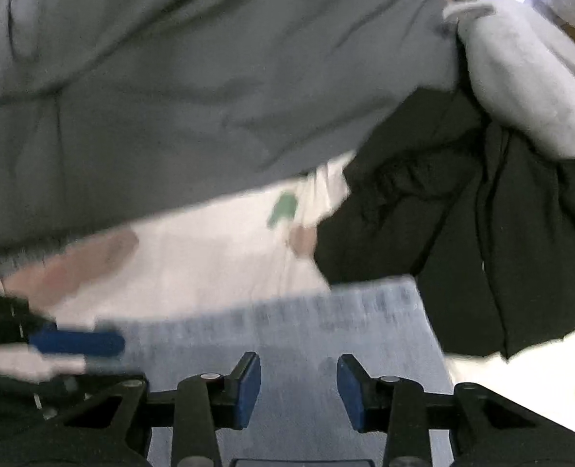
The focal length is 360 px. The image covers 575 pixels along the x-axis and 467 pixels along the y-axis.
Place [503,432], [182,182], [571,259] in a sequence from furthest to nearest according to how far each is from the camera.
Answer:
[182,182]
[571,259]
[503,432]

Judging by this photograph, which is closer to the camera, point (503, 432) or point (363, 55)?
point (503, 432)

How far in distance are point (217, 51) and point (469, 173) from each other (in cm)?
25.5

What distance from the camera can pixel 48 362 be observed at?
0.891 ft

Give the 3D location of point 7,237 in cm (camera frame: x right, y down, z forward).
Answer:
(-36.6, -0.9, 37.4)

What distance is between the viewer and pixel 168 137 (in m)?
0.350

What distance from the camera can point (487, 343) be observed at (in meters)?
0.204

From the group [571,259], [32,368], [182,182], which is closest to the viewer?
[571,259]

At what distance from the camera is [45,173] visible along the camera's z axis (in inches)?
13.84

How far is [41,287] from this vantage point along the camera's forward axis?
13.69 inches

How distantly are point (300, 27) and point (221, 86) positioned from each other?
95mm

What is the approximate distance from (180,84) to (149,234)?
0.542 feet

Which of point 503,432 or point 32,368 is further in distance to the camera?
point 32,368

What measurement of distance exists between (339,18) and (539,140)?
209mm

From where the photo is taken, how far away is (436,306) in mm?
226

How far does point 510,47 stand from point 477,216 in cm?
16.3

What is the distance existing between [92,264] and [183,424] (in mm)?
354

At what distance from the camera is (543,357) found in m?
0.208

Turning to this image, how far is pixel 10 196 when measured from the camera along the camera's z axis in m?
0.351

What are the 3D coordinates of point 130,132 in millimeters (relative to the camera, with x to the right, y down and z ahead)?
(-163, -108, 347)

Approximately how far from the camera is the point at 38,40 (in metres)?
0.317

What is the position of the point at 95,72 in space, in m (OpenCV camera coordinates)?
(-0.207, -0.181, 0.329)

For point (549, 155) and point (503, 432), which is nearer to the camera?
point (503, 432)
